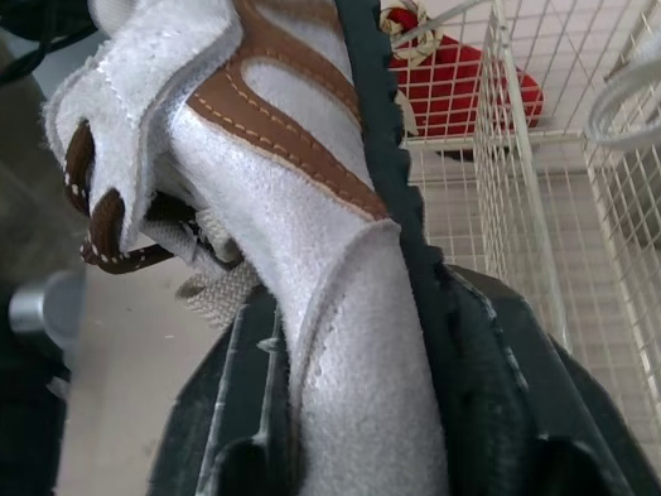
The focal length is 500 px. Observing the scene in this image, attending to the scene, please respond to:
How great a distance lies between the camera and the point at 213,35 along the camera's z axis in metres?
0.077

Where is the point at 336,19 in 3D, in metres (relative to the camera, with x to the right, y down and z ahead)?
(0.001, -0.051, 0.108)

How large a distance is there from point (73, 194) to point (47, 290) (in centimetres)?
37.9

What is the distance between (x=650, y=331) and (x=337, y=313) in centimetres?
27.4

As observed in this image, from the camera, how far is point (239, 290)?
0.310ft

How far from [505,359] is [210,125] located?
5.1cm

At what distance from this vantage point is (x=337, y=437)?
0.194 ft

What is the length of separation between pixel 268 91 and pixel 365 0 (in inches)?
2.10

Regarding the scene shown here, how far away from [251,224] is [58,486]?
0.991ft

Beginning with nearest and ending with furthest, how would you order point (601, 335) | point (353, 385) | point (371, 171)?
point (353, 385), point (371, 171), point (601, 335)

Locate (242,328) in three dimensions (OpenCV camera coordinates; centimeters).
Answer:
(-1.2, 1.1, 6.7)

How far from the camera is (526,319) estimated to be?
2.70 inches

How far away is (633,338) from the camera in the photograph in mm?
270

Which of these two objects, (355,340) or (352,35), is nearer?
(355,340)

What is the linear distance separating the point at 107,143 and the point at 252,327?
0.124ft

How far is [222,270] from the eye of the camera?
93 mm

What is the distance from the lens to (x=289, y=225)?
0.066m

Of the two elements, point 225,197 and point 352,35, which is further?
point 352,35

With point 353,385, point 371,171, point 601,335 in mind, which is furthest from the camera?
point 601,335

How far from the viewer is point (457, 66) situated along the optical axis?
0.974 ft

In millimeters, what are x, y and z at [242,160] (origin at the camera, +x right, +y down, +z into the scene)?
(-12, -12, 68)

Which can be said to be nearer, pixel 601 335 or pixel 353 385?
pixel 353 385

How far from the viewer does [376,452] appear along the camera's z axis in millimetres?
58
